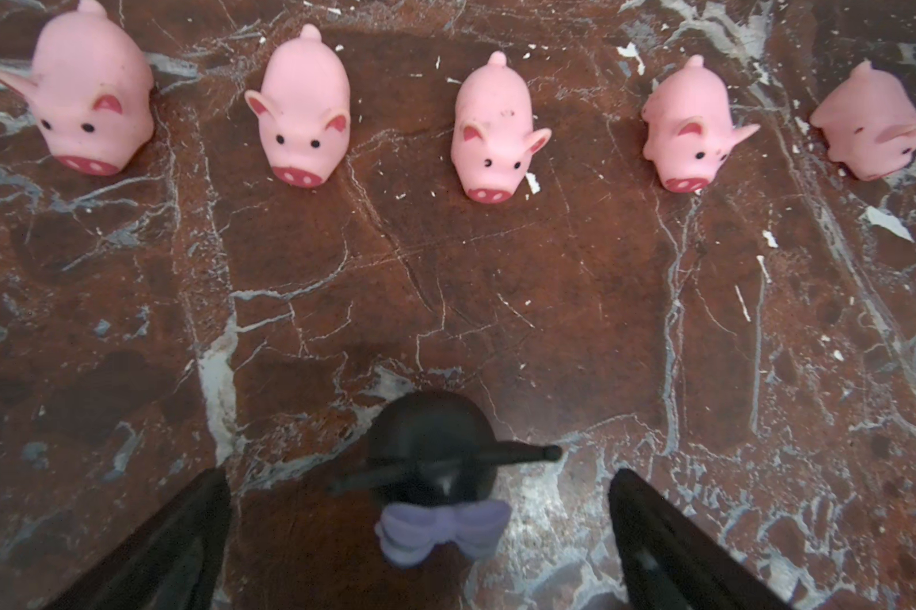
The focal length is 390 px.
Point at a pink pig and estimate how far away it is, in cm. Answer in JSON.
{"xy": [85, 89], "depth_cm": 11.9}
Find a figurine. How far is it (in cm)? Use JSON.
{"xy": [495, 141], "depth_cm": 13.8}
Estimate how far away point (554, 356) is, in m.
0.152
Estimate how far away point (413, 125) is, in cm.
16.3
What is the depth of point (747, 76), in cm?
19.9
